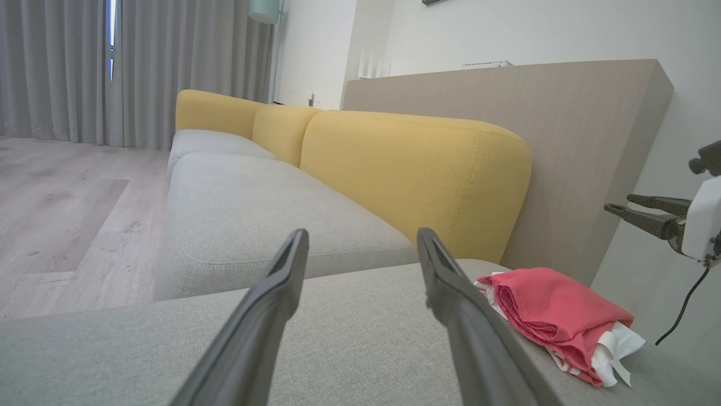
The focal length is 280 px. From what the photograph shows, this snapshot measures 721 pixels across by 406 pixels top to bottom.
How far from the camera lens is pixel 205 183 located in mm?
799

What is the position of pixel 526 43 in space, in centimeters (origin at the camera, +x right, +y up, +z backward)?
(67.7, 70.1, -109.0)

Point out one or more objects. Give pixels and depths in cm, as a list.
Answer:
- floor [56, 208]: 119.3 cm

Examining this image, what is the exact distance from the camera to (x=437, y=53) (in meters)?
1.48

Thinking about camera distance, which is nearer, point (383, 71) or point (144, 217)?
point (144, 217)

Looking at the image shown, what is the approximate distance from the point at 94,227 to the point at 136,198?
43.2 centimetres

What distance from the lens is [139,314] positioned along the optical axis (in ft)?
0.89

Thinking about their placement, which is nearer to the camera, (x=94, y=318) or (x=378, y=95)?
(x=94, y=318)

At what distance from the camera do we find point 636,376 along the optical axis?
306mm

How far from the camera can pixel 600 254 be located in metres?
0.80

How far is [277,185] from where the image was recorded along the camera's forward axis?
33.95 inches

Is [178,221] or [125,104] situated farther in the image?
[125,104]

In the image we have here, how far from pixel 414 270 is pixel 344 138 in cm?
80.6

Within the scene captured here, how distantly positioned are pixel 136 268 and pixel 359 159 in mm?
869

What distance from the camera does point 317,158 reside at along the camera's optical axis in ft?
4.48

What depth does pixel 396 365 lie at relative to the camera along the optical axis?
9.87 inches

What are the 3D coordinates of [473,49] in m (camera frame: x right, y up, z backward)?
(0.544, 0.793, -1.298)

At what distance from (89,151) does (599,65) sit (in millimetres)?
3348
